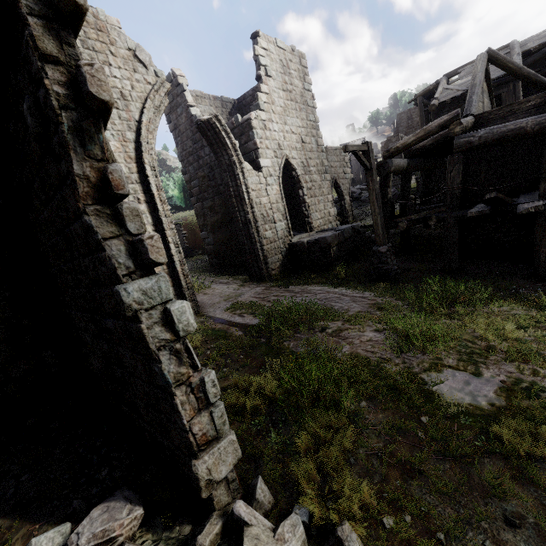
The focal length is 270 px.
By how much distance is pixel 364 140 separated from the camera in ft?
164

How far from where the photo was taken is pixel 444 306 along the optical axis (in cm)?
686

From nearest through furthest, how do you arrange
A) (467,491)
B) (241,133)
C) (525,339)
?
1. (467,491)
2. (525,339)
3. (241,133)

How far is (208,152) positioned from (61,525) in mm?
14335

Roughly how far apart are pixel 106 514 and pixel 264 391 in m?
2.71

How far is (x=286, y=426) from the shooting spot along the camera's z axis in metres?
4.30

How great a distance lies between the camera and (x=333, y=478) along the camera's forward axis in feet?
11.2

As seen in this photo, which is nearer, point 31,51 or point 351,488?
point 31,51

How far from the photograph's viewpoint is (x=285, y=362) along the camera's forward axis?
5953mm

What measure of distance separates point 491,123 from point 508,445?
417 inches

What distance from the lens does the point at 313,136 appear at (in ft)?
51.2

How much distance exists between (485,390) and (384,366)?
1.48 meters

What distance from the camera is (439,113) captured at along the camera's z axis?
20953 millimetres

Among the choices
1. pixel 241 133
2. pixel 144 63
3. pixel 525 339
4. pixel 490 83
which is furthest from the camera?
pixel 490 83

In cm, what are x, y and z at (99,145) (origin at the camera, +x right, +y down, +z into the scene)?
(-187, -137, 293)

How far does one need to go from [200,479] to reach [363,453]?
2146mm

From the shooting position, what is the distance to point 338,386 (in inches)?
190

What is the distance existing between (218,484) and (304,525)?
101 centimetres

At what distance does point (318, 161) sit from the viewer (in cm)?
1588

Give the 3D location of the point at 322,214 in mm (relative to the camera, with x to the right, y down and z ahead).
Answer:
(2906, -3403, 15898)

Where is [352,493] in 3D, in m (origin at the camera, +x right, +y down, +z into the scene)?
(0.90, 2.48, 3.08)

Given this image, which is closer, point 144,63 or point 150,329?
point 150,329

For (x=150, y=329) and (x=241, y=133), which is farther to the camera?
(x=241, y=133)
